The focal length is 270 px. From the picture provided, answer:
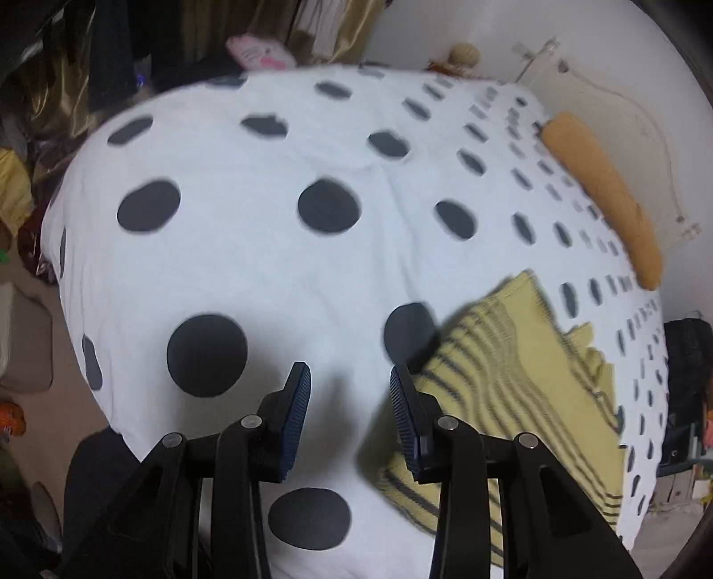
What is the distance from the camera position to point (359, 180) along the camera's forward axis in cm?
28.2

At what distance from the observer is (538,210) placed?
42.4cm

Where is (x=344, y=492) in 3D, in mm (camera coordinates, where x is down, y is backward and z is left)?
(142, -165, 5)

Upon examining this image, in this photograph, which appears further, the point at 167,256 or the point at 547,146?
the point at 547,146

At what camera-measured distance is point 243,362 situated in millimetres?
180

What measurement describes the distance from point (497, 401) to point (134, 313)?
32.4cm

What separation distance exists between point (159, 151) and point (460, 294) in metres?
0.352

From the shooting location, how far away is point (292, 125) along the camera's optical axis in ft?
0.920

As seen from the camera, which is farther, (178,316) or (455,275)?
(455,275)

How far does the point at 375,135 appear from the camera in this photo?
32.7 cm

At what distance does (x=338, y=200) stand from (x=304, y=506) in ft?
0.882

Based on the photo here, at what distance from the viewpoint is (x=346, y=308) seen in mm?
221

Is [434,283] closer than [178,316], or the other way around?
[178,316]

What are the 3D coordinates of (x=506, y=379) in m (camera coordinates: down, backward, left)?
(0.082, -0.236, -0.157)

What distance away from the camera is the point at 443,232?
0.293 m

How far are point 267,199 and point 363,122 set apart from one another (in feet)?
0.679

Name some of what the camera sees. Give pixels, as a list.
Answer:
- long orange bolster [602, 192]

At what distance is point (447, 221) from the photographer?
0.304 meters
